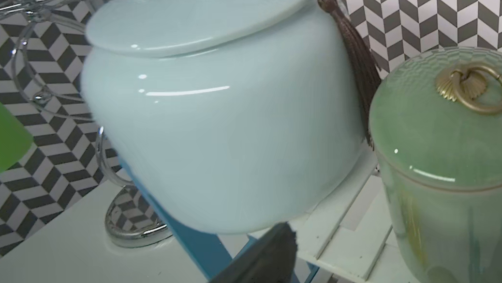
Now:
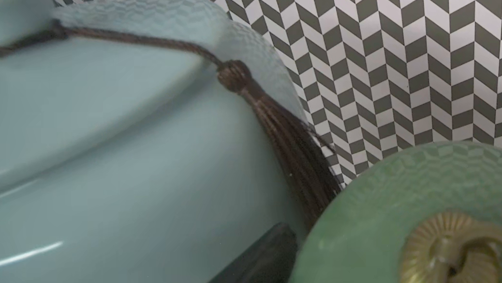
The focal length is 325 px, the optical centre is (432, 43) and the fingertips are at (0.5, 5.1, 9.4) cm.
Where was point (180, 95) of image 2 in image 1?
[299, 11]
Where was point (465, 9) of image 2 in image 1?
out of view
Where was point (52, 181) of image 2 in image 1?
[229, 50]
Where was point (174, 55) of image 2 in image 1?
out of view
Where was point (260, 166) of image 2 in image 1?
[340, 60]
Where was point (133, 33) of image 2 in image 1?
out of view
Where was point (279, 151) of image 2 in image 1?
[350, 53]
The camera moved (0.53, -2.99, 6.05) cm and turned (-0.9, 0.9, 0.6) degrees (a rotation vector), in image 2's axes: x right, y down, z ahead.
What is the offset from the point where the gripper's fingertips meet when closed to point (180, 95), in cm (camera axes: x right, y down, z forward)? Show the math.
In image 1: (299, 11)
Lens distortion: small
With the camera's turn undone = (299, 11) rotated by (0.9, -0.9, -0.6) degrees = (292, 7)
Shift in x = 292 - 180 = 112 px
Pixels from centre = 292 - 432 = -140 px
Depth = (focal length * move right - pixels from centre * move ahead) / shift = (325 * 0.53 - (-140) * 6.05) / 112 = (172.25 - (-847)) / 112 = 1019.25 / 112 = 9.1 cm
Right of the camera = (x - centre x) * depth / focal length = (180 - 432) * 9.1 / 325 = -7.1 cm
Down from the camera = (y - centre y) * depth / focal length = (95 - 43) * 9.1 / 325 = 1.5 cm
From the fingertips = (right, down, depth) - fingertips = (-7.1, 1.5, 9.1) - (0.5, 5.1, 9.4) = (-7.6, -3.6, -0.3) cm
If I closed now, would that point be between the fingertips? no
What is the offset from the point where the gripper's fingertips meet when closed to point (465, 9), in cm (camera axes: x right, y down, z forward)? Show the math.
In image 1: out of view, so can't triangulate
Estimated depth: about 28.1 cm
Right of the camera: about 2.9 cm
Down from the camera: about -2.7 cm
From the fingertips = (right, down, depth) - fingertips = (2.9, -2.7, 28.1) - (0.5, 5.1, 9.4) = (2.4, -7.8, 18.7) cm
If I closed now, would that point be between the fingertips? no
